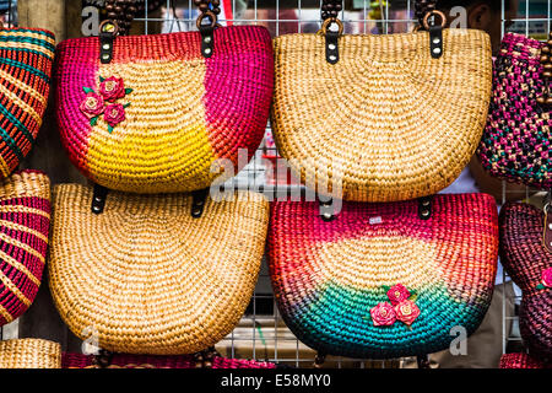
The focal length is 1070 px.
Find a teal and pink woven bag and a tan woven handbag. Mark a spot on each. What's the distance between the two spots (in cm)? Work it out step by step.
Teal and pink woven bag: at (384, 273), depth: about 165.5 cm
Tan woven handbag: at (153, 268), depth: about 163.1 cm
Gap across the image: about 35.3 cm
Depth gap = 165.5 - 163.1 = 2.4 cm
Total distance = sqrt(gap across the image^2 + depth gap^2) = sqrt(35.3^2 + 2.4^2) = 35.4 cm
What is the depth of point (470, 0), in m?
2.085
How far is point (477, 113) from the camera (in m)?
1.644
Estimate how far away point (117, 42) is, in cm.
166.6
